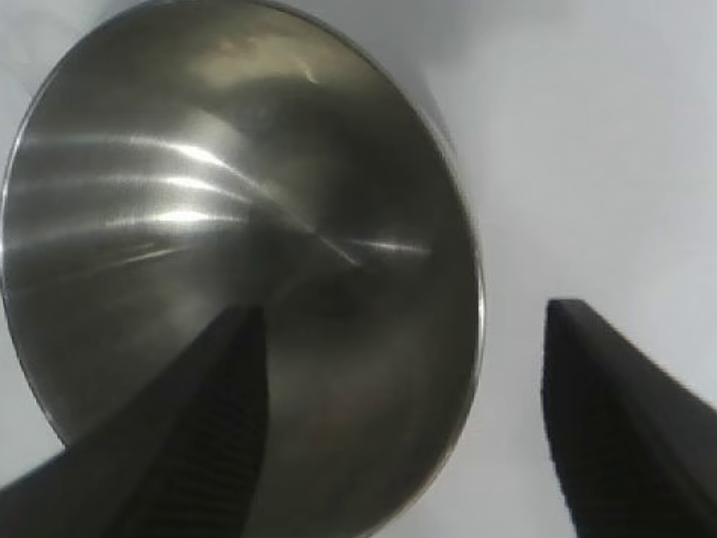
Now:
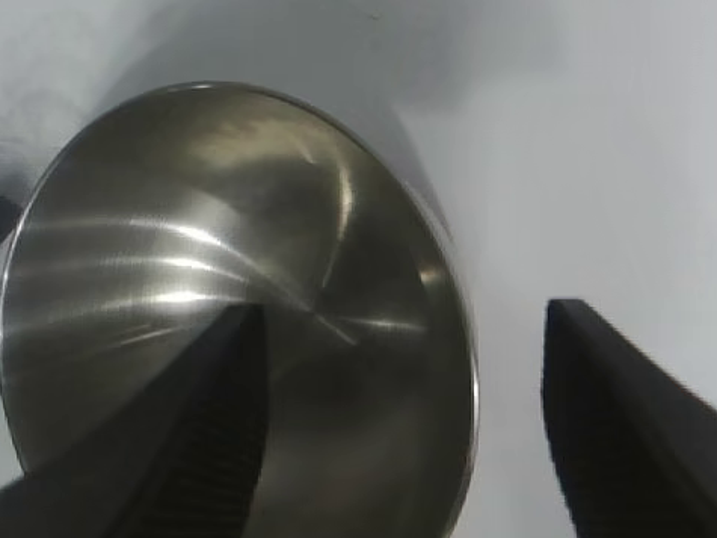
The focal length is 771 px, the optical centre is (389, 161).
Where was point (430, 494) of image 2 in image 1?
[434, 410]
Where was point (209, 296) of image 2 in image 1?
[212, 217]
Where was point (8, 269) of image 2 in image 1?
[6, 186]
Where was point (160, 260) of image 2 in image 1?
[162, 180]
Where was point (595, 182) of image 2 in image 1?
[606, 102]
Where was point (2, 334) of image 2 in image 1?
[3, 250]
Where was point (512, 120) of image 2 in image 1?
[522, 38]
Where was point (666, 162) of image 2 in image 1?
[680, 82]
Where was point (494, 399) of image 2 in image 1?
[497, 320]
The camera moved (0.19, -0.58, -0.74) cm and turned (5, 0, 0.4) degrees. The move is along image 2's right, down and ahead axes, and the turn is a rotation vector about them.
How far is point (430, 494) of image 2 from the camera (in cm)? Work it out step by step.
Match in image 1: (434, 410)
Lens distortion: small
With the camera's turn undone = (434, 410) rotated by (-5, 0, -0.4) degrees = (438, 486)
Parallax in x = 438 - 430 = 8 px, too small to triangulate
Estimated depth ≈ 29.3 cm
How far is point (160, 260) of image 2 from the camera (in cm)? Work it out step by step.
Match in image 1: (162, 180)
Lens distortion: small
With the camera's turn undone = (162, 180) rotated by (-5, 0, -0.4) degrees = (161, 249)
Parallax in y = 249 - 260 = -11 px
Pixels from centre = 249 - 161 = 88 px
Depth = (focal length × move down - pixels from centre × move ahead) / parallax = (771 × (-0.58) - 88 × (-0.74)) / (-11) = (-447.18 - (-65.12)) / (-11) = -382.06 / (-11) = 34.7 cm
